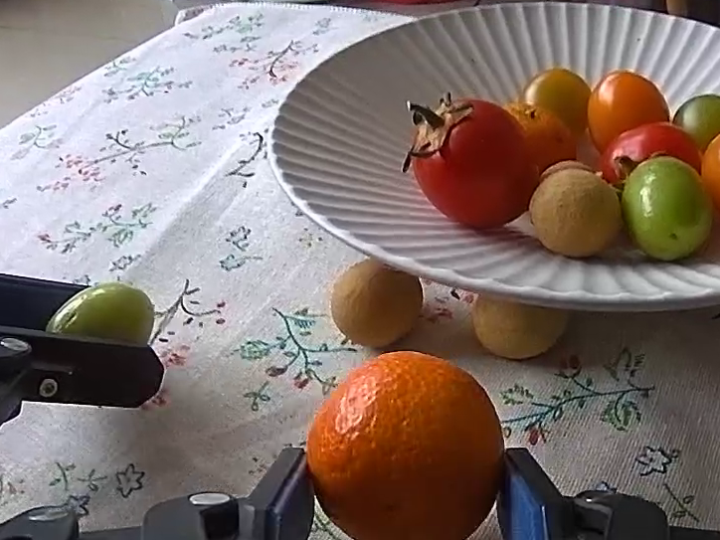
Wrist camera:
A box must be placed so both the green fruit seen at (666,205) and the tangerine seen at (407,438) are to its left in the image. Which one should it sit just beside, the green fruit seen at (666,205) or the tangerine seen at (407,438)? the green fruit
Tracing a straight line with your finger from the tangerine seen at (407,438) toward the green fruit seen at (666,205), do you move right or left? right
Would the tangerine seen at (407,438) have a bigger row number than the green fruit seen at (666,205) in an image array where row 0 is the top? yes
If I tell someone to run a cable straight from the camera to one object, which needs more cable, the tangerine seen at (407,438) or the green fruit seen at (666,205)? the green fruit
